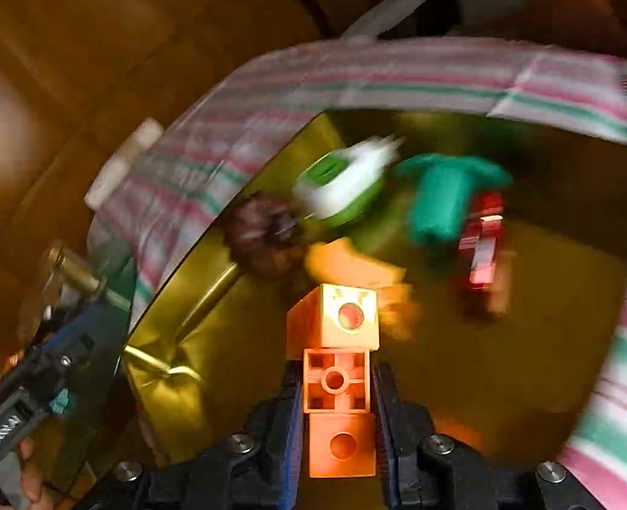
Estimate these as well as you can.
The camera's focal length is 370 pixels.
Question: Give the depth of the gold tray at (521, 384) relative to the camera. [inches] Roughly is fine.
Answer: about 6 inches

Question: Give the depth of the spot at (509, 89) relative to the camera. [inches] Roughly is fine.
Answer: about 11 inches

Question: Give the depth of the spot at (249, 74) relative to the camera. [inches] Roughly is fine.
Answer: about 28 inches

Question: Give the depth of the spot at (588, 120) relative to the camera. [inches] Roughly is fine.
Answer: about 9 inches

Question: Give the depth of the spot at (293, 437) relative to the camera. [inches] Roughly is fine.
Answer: about 3 inches

